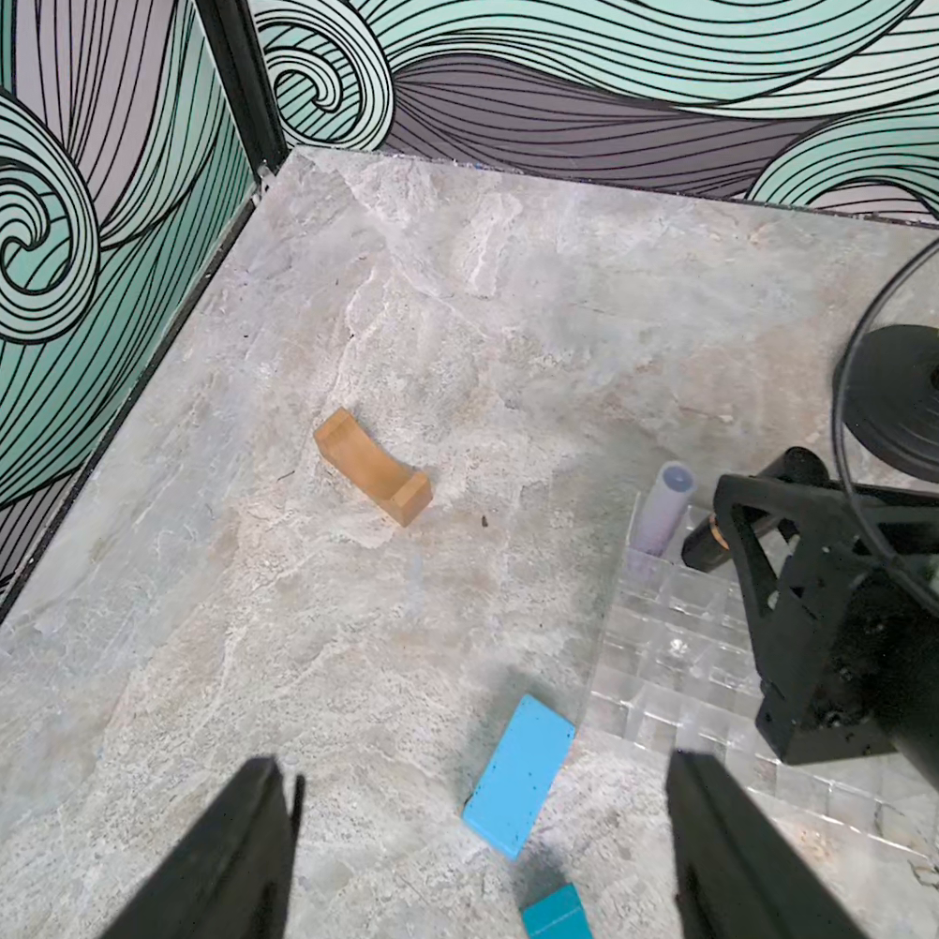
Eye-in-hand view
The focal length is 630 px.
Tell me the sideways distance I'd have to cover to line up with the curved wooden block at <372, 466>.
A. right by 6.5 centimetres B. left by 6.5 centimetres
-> B
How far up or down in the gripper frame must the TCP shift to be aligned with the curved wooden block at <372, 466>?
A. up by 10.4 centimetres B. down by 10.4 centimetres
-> B
